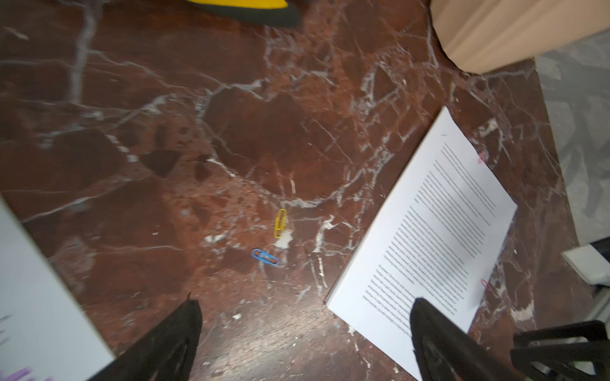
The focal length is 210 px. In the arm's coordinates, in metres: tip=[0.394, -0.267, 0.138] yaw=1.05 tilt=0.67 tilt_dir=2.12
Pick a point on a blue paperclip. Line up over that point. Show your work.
Blue paperclip: at (259, 254)
Spot straight below the gripper: (258, 258)
Error right in the image ≈ 0.001 m
Error up in the image ≈ 0.003 m
Image right, in the arm's axes = (cos(yaw), sin(yaw)) = (cos(1.05), sin(1.05)) = (0.498, 0.867)
Image up, in the arm's axes = (-sin(yaw), cos(yaw)) = (-0.867, 0.498)
Move = error right * image right + error up * image up = 0.001 * (0.498, 0.867) + 0.003 * (-0.867, 0.498) = (-0.002, 0.002) m
Goal = tip + move = (0.394, -0.267) + (-0.002, 0.002) = (0.392, -0.265) m
Distance to move = sqrt((-0.002)^2 + 0.002^2) = 0.003 m
Lined up already (within 0.02 m)? 0.003 < 0.02, so yes
